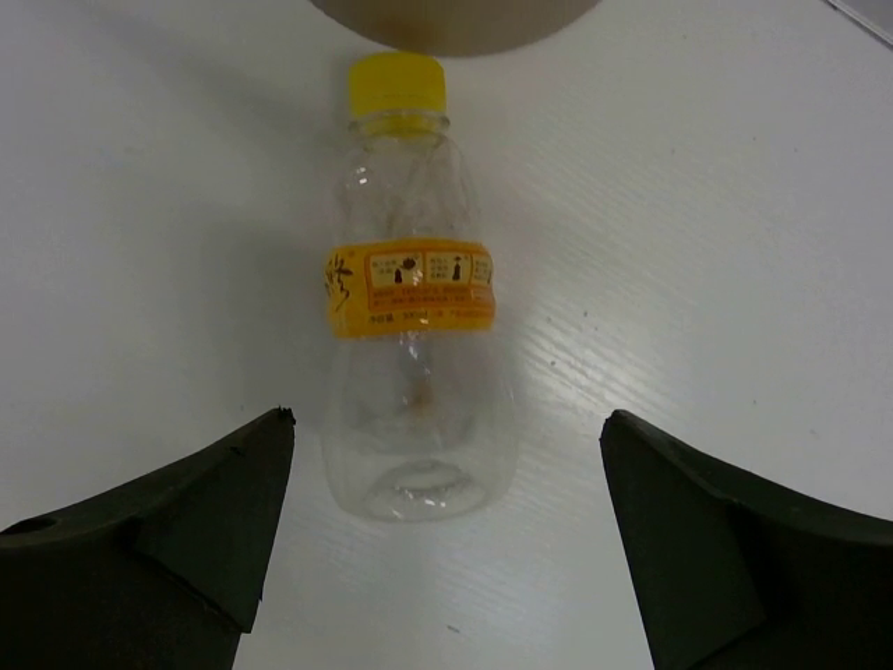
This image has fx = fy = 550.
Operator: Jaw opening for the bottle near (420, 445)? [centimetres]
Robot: roughly 5.3cm
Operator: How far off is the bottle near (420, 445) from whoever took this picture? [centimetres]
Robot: roughly 22.7cm
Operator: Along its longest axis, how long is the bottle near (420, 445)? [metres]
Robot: roughly 0.179m
